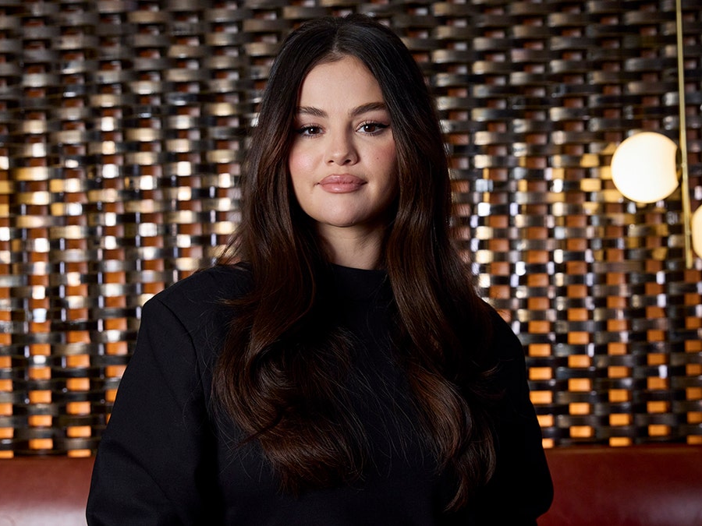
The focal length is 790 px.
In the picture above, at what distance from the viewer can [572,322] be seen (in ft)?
8.57

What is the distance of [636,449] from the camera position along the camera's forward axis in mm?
2265

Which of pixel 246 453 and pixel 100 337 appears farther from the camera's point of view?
pixel 100 337

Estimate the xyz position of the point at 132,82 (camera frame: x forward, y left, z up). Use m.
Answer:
(2.57, 0.72, 0.59)

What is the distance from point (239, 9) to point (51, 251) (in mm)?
1013

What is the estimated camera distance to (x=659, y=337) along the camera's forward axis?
2.63 meters

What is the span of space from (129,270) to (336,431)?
156 cm

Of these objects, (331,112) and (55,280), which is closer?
(331,112)

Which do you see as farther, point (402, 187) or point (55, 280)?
point (55, 280)

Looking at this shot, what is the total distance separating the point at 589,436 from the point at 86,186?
6.05 feet

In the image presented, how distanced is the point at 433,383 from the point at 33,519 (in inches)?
55.4

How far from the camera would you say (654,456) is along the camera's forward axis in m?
2.25

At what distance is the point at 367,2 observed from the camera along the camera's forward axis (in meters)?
2.61

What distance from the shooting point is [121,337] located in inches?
100

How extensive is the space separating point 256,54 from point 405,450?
171 centimetres

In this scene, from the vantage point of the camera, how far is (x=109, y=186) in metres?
2.57

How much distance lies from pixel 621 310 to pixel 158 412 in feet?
6.15

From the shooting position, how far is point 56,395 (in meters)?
2.54

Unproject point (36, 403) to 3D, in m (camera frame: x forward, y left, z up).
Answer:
(2.55, 1.04, -0.46)

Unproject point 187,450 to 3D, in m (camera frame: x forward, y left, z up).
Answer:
(1.14, 0.24, -0.27)

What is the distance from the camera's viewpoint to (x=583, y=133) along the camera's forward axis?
2.61 meters
